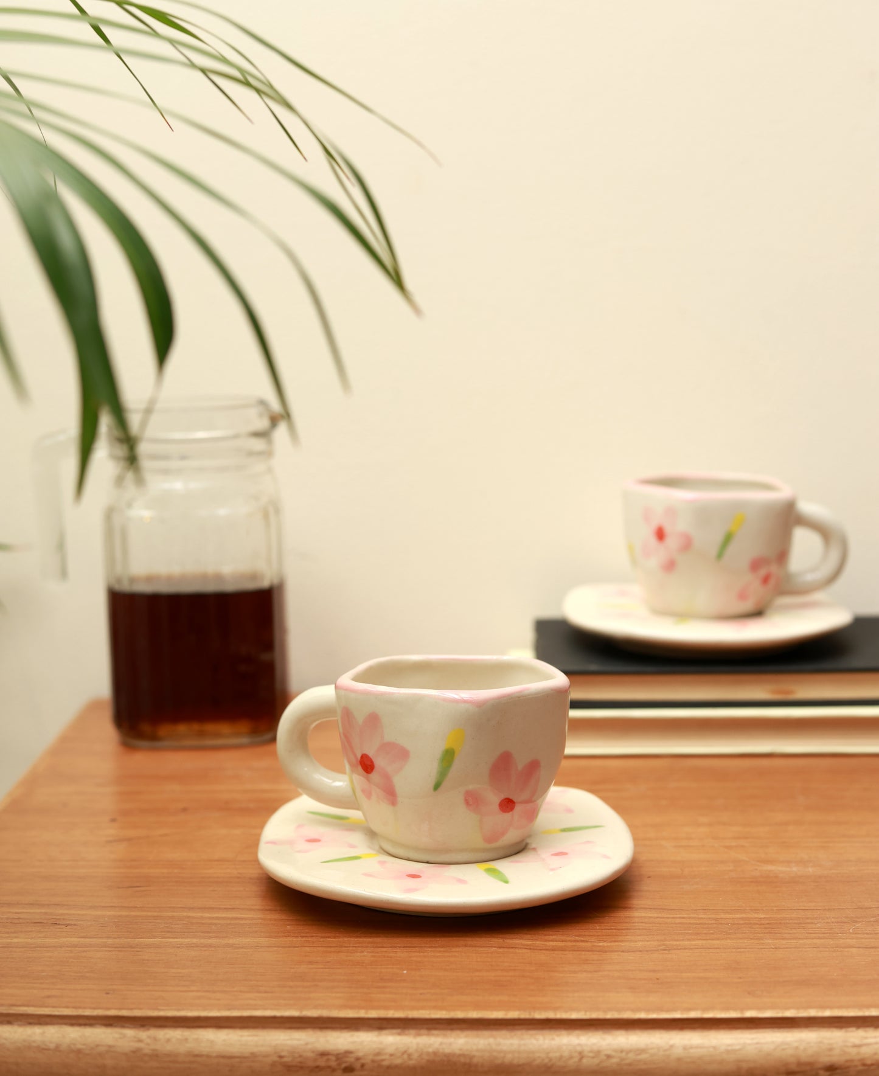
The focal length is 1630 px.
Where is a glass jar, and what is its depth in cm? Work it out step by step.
Location: (186, 572)
Edges: (170, 404), (205, 746)
Apparent size = √((205 − 170)² + (746 − 404)²) = 344 px
Actual size ≈ 18.2 cm
Distance = focal length × actual size / apparent size = 1630 × 18.2 / 344 = 86.2 cm
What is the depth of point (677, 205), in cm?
93.0
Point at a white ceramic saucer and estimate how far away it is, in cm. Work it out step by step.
Location: (446, 890)
Edges: (260, 861), (631, 857)
Apparent size = √((631 − 260)² + (861 − 857)²) = 371 px
Actual size ≈ 14.6 cm
Distance = focal length × actual size / apparent size = 1630 × 14.6 / 371 = 64.1 cm
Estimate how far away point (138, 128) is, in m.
0.927
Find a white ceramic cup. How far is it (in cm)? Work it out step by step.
Location: (437, 751)
Edges: (278, 749), (564, 751)
Apparent size = √((564 − 278)² + (751 − 749)²) = 286 px
Actual size ≈ 11.2 cm
Distance = focal length × actual size / apparent size = 1630 × 11.2 / 286 = 63.8 cm
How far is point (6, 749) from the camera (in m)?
0.986
